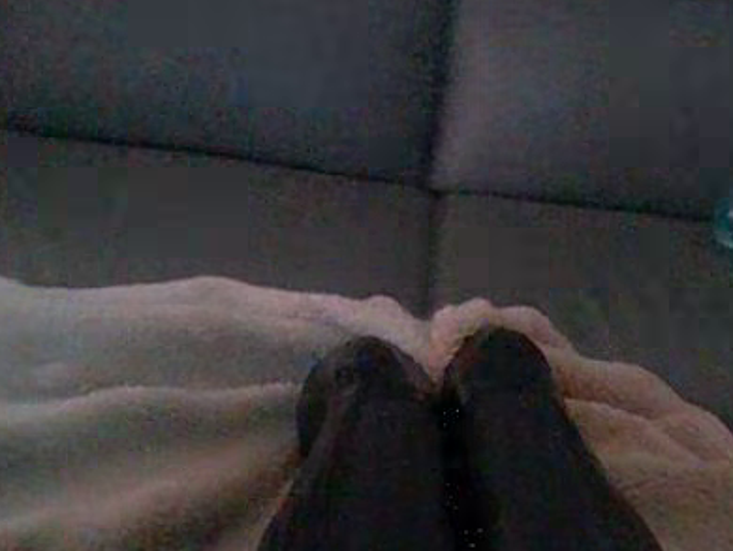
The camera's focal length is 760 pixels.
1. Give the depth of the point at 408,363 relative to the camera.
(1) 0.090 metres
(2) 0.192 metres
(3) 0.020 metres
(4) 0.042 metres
(1)
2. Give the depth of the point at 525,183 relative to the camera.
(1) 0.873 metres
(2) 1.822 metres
(1)
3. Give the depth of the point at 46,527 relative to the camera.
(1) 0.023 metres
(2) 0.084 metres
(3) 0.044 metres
(2)
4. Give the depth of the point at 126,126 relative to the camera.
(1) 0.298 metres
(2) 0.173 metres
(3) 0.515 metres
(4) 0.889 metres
(4)
